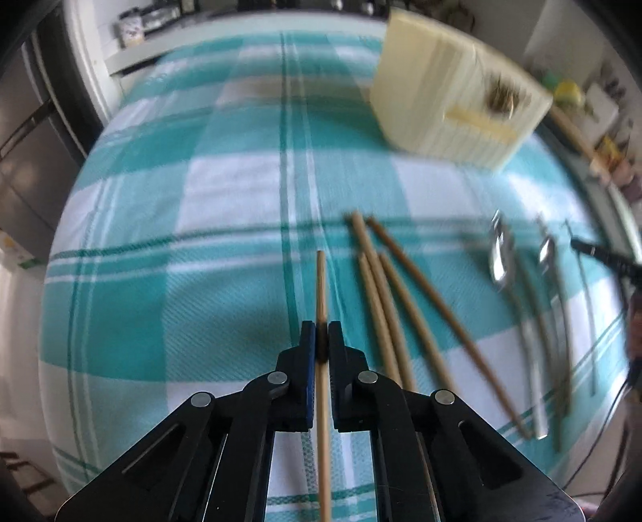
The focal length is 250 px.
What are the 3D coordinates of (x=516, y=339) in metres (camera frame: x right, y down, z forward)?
(0.158, 0.059, 0.146)

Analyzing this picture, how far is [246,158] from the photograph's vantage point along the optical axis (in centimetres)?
18.6

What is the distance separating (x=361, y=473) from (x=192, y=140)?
294 millimetres

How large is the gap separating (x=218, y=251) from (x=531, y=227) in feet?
1.014

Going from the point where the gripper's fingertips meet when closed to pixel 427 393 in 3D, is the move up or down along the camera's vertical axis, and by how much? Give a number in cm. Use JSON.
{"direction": "down", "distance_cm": 4.4}

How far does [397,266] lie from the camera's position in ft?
0.527

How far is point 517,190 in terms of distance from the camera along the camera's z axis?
8.75 inches

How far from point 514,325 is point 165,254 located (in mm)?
269

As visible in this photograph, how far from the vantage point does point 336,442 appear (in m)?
0.112

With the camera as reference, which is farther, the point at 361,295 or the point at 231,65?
the point at 231,65

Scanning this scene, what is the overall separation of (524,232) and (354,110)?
227 mm

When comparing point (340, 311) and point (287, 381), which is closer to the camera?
point (287, 381)

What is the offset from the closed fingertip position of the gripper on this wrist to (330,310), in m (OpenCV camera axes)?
(0.007, -0.009, 0.013)

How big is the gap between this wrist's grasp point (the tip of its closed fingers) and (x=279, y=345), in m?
0.024

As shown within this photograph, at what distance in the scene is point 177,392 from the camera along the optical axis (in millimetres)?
113

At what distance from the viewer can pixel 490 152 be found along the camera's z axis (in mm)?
193

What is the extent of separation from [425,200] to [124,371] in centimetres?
25.7

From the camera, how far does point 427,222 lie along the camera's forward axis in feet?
0.587

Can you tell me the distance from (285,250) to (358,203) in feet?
0.217

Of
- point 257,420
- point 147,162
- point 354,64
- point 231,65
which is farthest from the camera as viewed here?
point 354,64

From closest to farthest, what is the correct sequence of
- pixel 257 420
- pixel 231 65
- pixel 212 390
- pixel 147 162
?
pixel 257 420
pixel 212 390
pixel 147 162
pixel 231 65

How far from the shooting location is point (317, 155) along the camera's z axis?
195mm

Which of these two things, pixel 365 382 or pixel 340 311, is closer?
pixel 365 382

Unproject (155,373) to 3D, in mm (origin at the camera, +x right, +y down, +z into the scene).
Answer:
(-99, 64, 115)

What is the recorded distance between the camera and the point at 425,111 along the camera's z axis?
0.163 metres

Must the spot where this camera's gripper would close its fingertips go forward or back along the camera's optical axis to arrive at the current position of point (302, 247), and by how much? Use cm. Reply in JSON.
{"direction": "forward", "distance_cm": 2.8}

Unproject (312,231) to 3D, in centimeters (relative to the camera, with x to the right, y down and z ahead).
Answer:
(-0.4, -2.3, 16.4)
